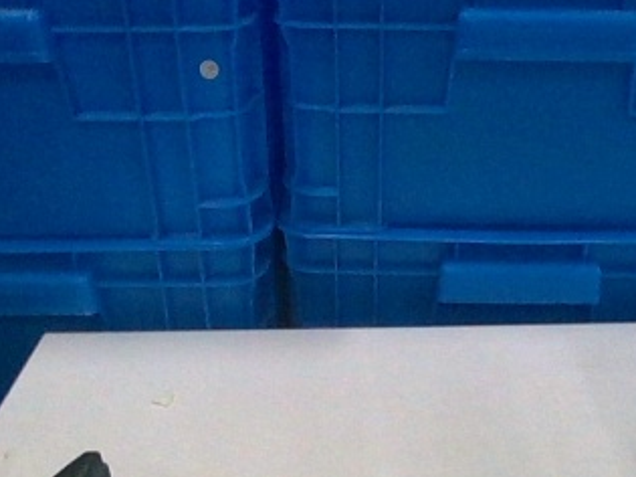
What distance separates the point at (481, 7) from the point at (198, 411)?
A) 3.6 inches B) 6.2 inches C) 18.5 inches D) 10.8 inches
D
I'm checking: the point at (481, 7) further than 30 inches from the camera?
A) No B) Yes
A
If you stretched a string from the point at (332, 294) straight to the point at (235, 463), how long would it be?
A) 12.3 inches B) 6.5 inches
B
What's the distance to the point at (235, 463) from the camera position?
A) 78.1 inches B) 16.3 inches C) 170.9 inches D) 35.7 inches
B
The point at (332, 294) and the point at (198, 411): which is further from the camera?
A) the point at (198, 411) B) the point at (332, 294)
B
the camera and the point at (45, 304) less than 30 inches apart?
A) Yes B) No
A
